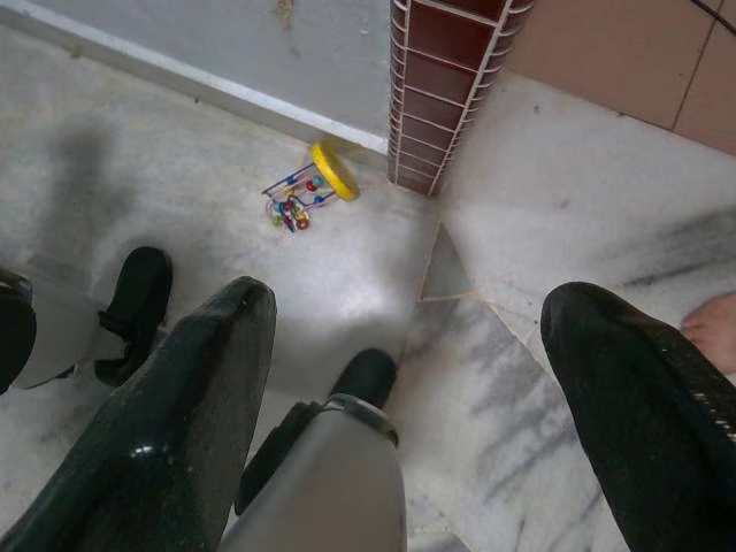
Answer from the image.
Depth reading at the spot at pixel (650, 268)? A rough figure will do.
The depth is 65 centimeters.
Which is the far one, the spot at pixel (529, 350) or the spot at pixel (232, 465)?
That's the spot at pixel (529, 350).
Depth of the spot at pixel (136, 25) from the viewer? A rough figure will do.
The depth is 53 centimeters.
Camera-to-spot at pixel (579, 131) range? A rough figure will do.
Approximately 66 centimeters.
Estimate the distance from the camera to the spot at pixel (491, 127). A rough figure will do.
Roughly 66 centimeters.
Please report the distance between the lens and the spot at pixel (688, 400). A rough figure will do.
I'd estimate 6 centimeters.
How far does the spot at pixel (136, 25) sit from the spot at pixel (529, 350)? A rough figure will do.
Roughly 64 centimeters in a straight line.
